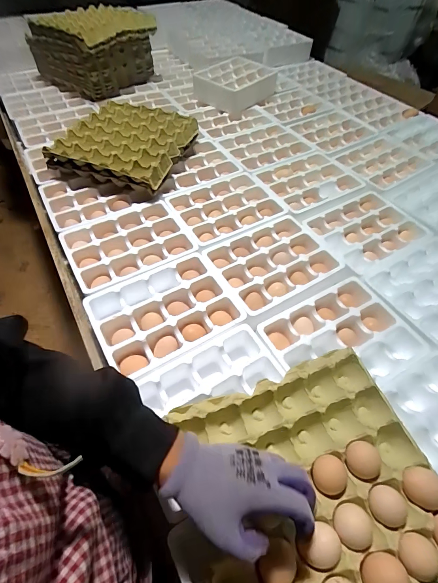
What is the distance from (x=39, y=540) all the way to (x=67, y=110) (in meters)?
1.245

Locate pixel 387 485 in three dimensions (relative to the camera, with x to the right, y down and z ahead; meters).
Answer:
(0.204, 0.234, 0.370)

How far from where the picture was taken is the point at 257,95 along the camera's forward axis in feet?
3.473

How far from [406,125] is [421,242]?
62.6 cm

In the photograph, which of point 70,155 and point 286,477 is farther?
point 70,155

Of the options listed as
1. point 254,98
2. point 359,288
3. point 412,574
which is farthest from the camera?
point 254,98

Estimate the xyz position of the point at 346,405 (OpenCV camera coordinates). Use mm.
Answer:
(176, 158, 424)

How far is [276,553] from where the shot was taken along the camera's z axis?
31.9 centimetres

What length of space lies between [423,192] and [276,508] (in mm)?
846

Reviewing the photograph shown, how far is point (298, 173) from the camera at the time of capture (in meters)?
0.824

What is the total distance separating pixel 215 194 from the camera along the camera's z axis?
765 millimetres

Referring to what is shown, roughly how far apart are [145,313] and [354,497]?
410 millimetres

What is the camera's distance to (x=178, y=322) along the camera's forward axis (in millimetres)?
539

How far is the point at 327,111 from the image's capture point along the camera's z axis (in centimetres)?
107.4

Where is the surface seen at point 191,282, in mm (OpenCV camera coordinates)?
(-54, -17, 586)

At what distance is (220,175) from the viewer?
0.807 m

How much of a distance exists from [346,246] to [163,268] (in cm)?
40.5

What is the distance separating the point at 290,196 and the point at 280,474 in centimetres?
65.1

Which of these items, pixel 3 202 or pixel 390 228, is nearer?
pixel 390 228

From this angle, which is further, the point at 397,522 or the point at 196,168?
the point at 196,168

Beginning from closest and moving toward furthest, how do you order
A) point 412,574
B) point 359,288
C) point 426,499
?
point 412,574 → point 426,499 → point 359,288

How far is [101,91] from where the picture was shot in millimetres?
1066

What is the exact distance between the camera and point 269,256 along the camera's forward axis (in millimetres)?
649
